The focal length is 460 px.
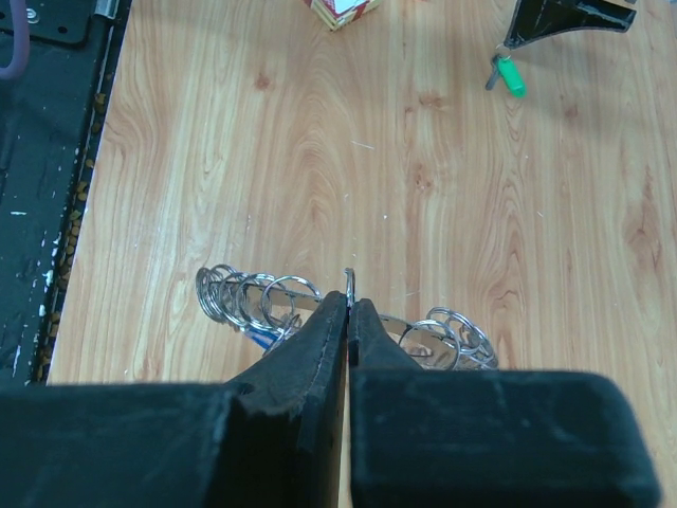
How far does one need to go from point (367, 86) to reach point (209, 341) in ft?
0.905

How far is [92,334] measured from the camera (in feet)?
1.078

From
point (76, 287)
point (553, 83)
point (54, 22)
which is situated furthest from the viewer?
point (553, 83)

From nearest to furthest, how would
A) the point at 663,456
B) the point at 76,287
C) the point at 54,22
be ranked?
the point at 76,287
the point at 54,22
the point at 663,456

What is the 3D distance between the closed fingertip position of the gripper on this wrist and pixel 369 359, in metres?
0.059

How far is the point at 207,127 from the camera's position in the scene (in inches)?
15.20

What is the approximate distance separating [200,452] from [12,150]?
1.285 feet

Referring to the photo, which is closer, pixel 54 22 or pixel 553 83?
pixel 54 22

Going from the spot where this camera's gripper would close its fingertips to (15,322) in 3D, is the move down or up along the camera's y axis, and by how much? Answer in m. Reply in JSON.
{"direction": "down", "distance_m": 0.029}

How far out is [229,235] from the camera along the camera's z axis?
0.370 m

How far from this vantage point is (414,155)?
0.435m

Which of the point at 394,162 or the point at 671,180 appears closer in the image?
the point at 394,162

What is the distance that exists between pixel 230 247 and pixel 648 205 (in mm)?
476

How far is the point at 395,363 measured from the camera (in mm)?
88

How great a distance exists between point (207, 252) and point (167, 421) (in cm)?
34.1

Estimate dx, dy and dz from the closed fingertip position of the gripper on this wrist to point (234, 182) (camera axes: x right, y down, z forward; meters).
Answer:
(-0.089, -0.076, 0.232)

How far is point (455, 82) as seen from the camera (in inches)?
18.51

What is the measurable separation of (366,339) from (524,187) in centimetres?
41.5

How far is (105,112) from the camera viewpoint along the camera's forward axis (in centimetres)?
36.6

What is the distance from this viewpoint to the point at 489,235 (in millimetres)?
437

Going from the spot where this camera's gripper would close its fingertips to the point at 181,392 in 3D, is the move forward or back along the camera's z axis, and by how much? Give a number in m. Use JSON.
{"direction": "back", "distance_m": 0.115}

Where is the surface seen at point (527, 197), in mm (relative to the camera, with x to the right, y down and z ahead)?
(198, -59, 462)

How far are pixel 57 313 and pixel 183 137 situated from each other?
6.38 inches

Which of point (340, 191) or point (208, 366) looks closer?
point (208, 366)

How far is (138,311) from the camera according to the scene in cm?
33.9

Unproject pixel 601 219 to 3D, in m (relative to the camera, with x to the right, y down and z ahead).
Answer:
(0.292, -0.038, 0.483)

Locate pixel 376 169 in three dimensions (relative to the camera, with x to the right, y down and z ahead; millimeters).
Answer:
(36, -78, 420)
